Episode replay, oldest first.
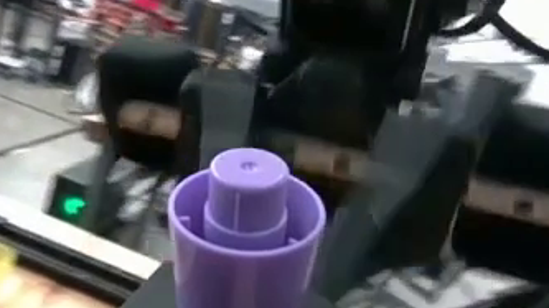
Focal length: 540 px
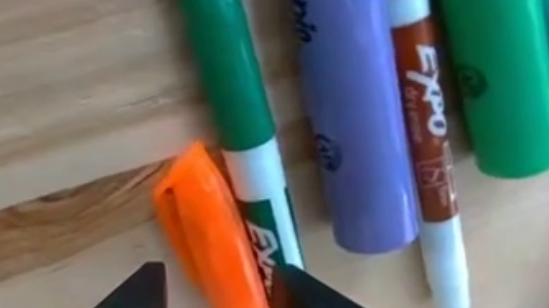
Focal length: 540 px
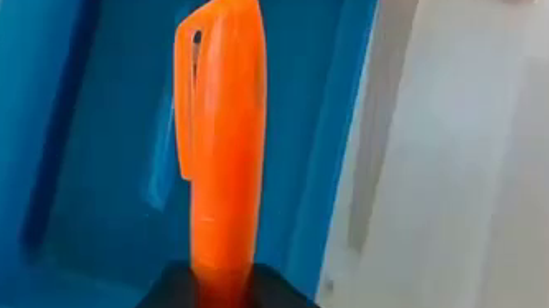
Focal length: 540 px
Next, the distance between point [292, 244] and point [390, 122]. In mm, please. 66 mm
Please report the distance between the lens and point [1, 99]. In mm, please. 194 mm
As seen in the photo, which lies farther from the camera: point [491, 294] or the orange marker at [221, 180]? Point [491, 294]
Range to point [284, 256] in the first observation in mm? 63 mm
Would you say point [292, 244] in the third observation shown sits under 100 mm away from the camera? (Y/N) N
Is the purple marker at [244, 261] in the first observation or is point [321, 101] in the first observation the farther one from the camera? Point [321, 101] in the first observation
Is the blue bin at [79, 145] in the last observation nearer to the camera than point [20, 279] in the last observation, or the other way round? Point [20, 279] in the last observation
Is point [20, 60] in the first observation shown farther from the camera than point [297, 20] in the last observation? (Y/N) Y
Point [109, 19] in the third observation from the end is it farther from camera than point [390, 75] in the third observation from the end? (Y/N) Y
